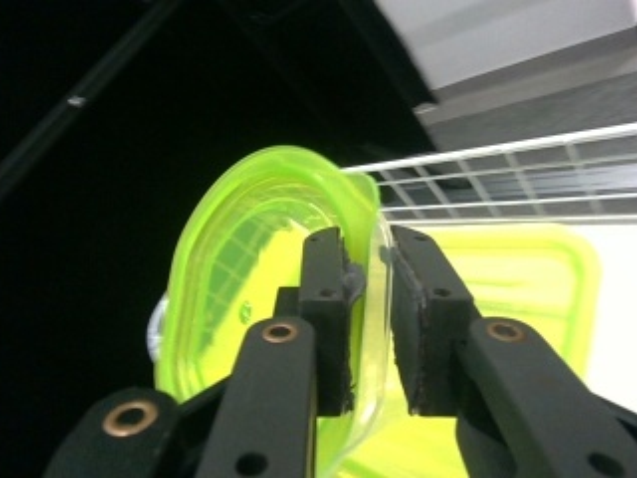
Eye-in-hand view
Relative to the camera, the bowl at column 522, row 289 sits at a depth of 156 millimetres.
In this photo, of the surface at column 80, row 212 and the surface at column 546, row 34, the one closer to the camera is the surface at column 80, row 212.
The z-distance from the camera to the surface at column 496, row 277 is 166 millimetres.
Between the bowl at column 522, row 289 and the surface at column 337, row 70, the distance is 1186 millimetres.
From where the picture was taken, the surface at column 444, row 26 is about 1670 millimetres away.
